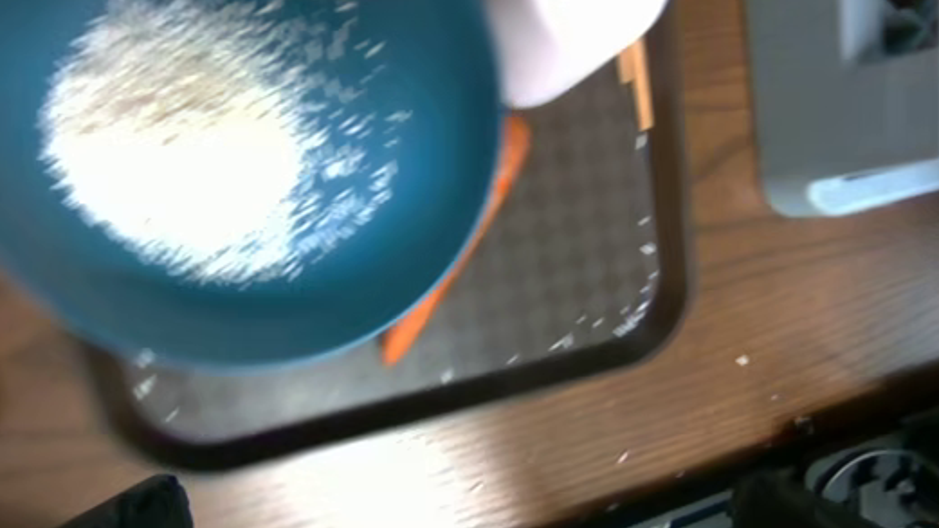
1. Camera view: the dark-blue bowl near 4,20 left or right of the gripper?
left
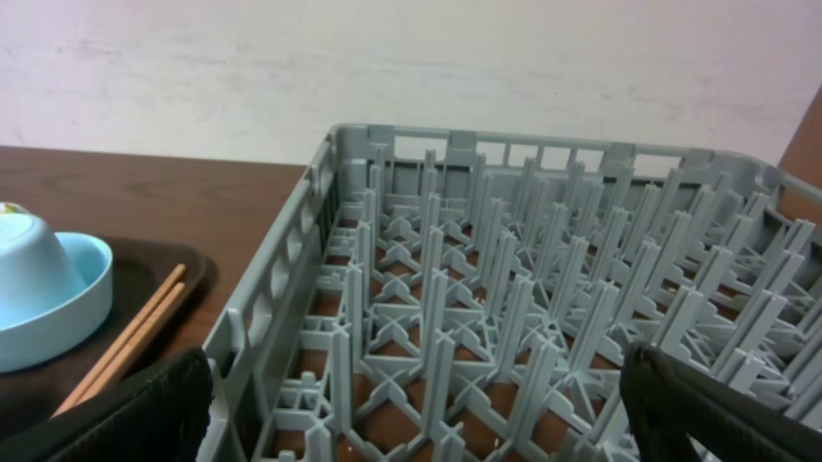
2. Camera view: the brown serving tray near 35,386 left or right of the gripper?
left
